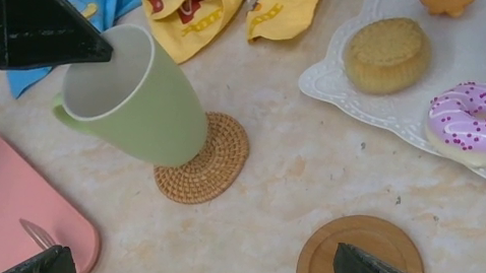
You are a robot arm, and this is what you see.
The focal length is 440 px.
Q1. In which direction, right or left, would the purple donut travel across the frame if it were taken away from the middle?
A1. Right

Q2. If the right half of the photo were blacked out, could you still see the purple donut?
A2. No

